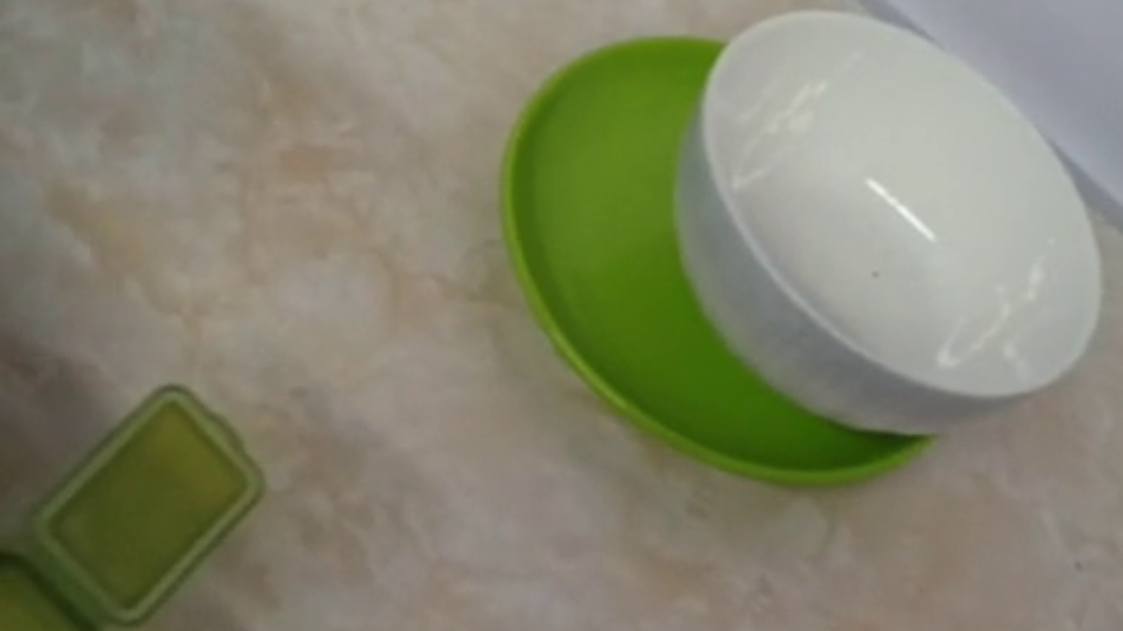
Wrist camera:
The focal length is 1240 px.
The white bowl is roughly 11.2 cm across.
